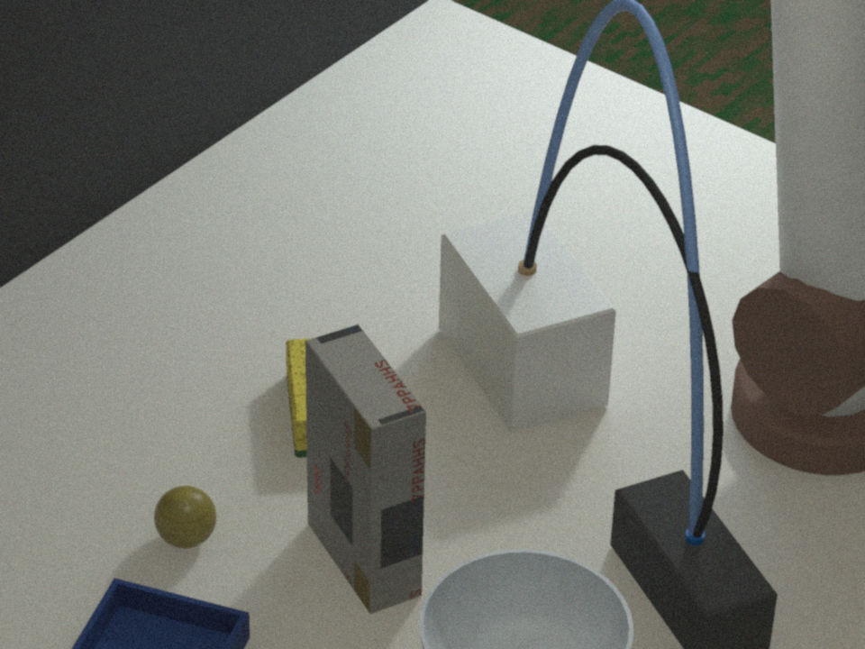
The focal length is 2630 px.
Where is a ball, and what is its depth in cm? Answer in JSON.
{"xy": [185, 516], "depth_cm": 177.7}
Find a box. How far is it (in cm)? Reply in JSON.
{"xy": [365, 467], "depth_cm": 168.5}
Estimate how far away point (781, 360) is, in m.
1.841
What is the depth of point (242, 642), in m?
1.727
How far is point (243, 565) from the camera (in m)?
1.793
